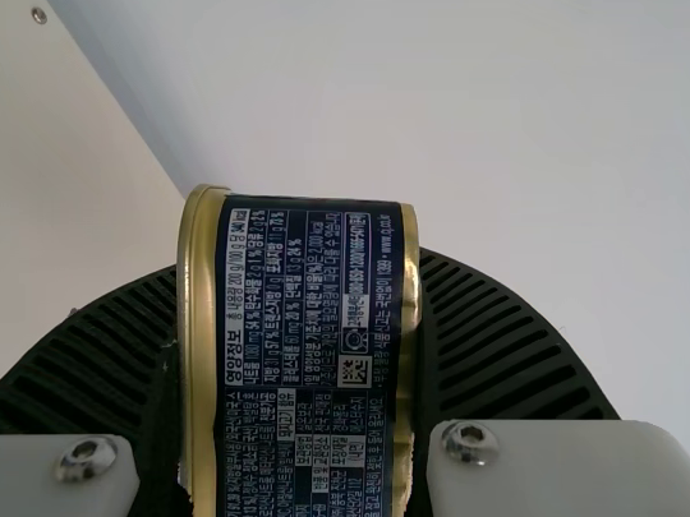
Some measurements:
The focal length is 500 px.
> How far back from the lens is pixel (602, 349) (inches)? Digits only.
28.2
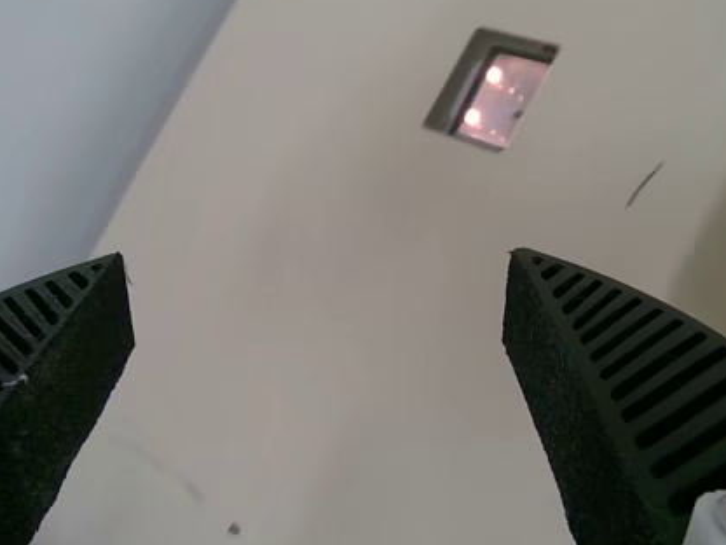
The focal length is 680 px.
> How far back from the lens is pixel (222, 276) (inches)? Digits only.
16.4
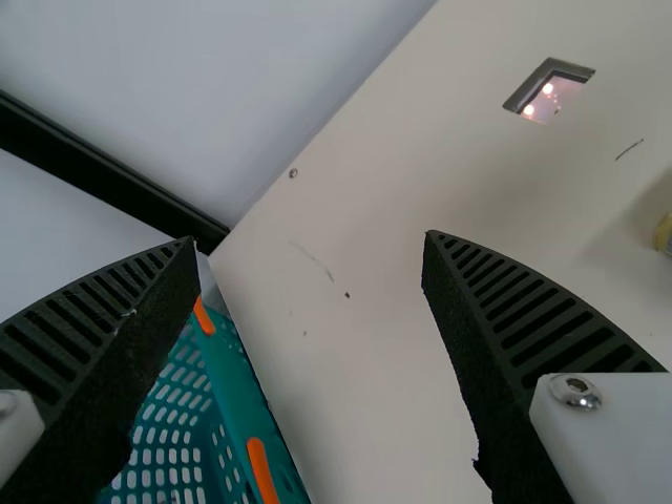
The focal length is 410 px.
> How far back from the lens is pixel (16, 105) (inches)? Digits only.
15.7
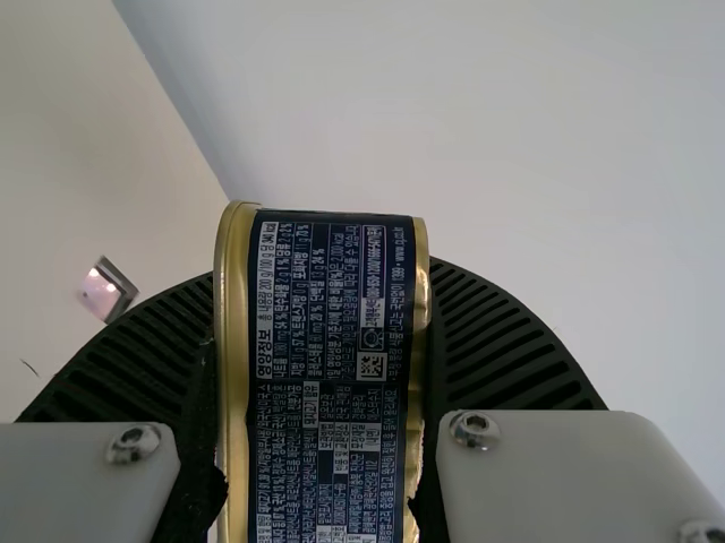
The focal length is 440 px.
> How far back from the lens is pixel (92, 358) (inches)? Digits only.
3.5
